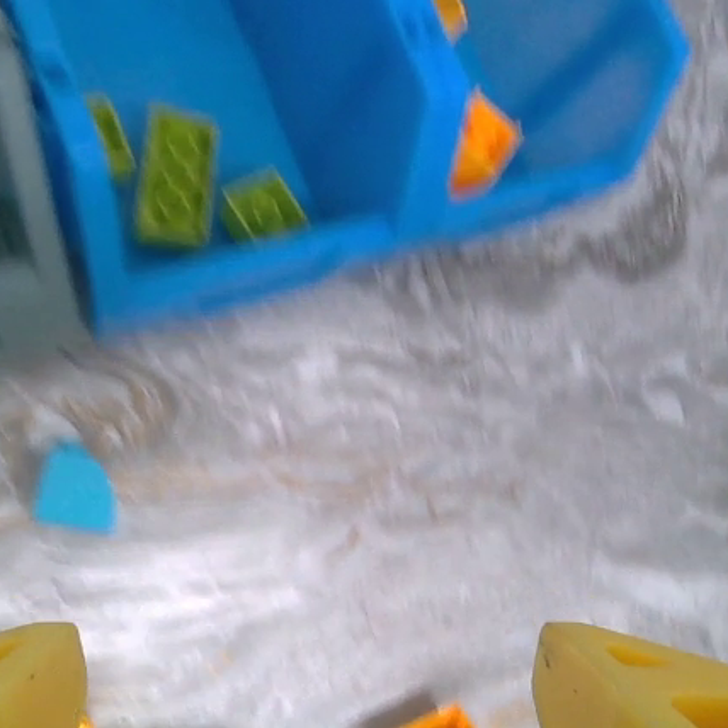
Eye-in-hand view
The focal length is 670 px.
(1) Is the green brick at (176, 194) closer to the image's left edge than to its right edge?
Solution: yes
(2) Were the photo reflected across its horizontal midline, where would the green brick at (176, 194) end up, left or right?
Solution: left
